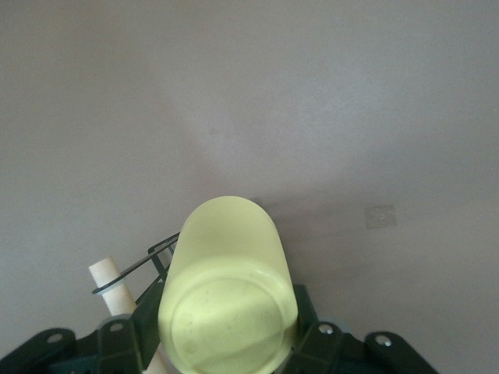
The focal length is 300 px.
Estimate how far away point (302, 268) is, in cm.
33.1
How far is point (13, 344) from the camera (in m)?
0.396
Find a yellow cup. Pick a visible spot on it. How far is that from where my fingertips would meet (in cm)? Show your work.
Where the fingertips would meet: at (231, 298), depth ≈ 16.4 cm
Yellow cup: at (228, 315), depth ≈ 12.2 cm
Ahead = object depth - fingertip depth = 12.2 - 16.4 = -4.2 cm
Right of the fingertips ≈ 0.1 cm
Down from the fingertips ≈ -0.8 cm
Total distance = √(ahead² + right² + down²) = √((-4.2)² + 0.1² + (-0.8)²) = 4.3 cm
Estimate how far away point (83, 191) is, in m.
0.362
